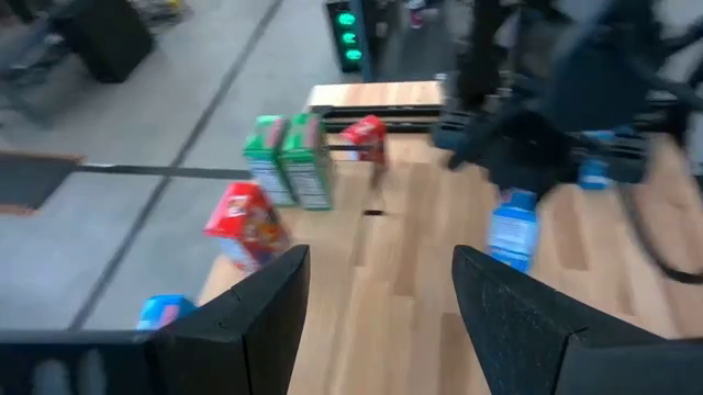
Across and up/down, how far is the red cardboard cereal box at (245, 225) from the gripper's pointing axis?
The alignment correction needed for the red cardboard cereal box at (245, 225) in the end effector's frame is 13.0 cm left and 10.4 cm down.
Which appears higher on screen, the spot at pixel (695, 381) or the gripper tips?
The gripper tips are higher in the photo.
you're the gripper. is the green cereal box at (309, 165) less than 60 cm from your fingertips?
yep
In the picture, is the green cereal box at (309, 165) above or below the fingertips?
In the picture, the green cereal box at (309, 165) is above the fingertips.
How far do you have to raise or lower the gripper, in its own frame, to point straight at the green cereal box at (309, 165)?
In the end effector's frame, the vertical correction needed to align with the green cereal box at (309, 165) is 5.4 cm down.
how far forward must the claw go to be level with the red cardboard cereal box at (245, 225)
The axial distance from the jaws to the red cardboard cereal box at (245, 225) is 26.3 cm.
